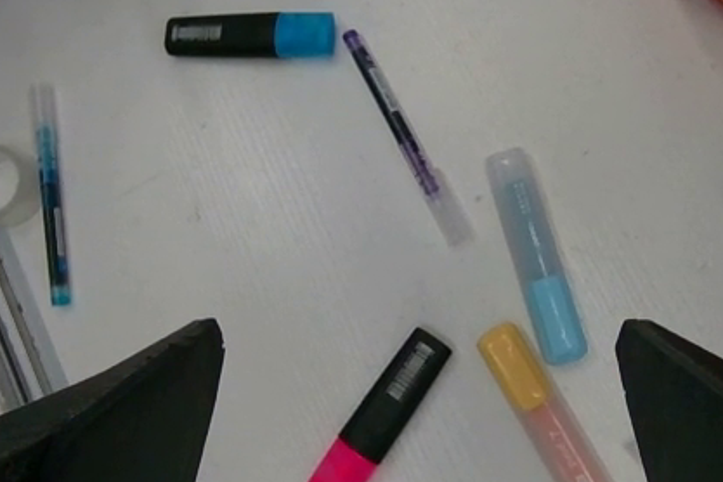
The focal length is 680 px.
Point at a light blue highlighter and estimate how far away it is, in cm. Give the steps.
Position in the image: (515, 191)
Endpoints: (503, 153), (568, 362)
Span in pixels = sqrt((568 - 503)^2 + (362 - 153)^2) = 219 px
Physical span: about 11.9 cm
Depth = focal length * physical span / span in pixels = 680 * 11.9 / 219 = 36.9 cm
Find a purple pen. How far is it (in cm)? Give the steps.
Position in the image: (446, 210)
Endpoints: (351, 30), (463, 241)
Span in pixels = sqrt((463 - 351)^2 + (241 - 30)^2) = 239 px
Physical span: about 14.1 cm
Depth = focal length * physical span / span in pixels = 680 * 14.1 / 239 = 40.1 cm
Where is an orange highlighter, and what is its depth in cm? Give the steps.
Position in the image: (578, 470)
Endpoints: (533, 441), (572, 418)
Span in pixels = sqrt((572 - 533)^2 + (441 - 418)^2) = 45 px
Physical span: about 2.3 cm
Depth = focal length * physical span / span in pixels = 680 * 2.3 / 45 = 34.8 cm
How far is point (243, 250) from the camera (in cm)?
39.9
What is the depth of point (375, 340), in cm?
38.0
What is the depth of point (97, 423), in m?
0.094
